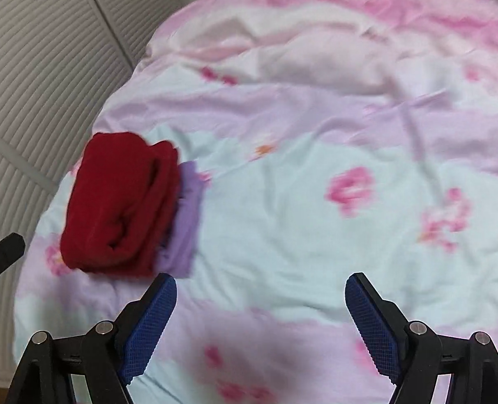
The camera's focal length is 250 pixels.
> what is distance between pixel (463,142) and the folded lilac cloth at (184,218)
Approx. 464 mm.
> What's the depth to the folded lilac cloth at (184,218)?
Approx. 348 mm.
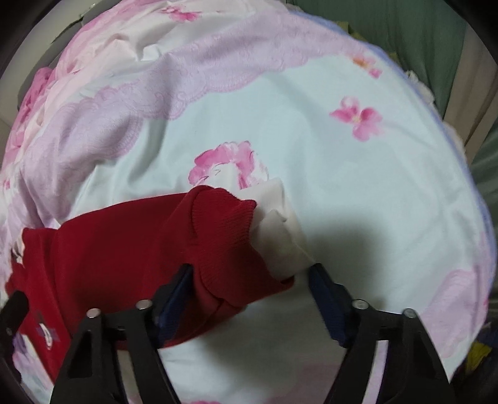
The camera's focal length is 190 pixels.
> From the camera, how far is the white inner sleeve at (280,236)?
Approx. 99 mm.
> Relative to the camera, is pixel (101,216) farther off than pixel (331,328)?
Yes.
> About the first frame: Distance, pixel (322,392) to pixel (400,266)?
Approx. 194 mm.
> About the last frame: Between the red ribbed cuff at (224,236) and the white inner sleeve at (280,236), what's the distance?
Approx. 29 mm.
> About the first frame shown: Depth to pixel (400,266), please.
Approx. 279 mm.
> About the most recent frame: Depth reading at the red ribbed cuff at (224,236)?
Approx. 93 mm.
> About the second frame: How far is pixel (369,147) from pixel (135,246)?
Approx. 193 mm.
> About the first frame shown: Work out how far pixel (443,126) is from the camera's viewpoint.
Approx. 308 mm.
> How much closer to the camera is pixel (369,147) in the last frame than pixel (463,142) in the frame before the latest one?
170 mm.
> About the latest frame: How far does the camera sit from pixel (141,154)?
Approx. 141 mm.
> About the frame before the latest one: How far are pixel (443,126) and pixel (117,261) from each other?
Approx. 509 mm.
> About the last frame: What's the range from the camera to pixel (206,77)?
Approx. 157 mm.
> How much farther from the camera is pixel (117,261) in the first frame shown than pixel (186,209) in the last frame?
142 mm.
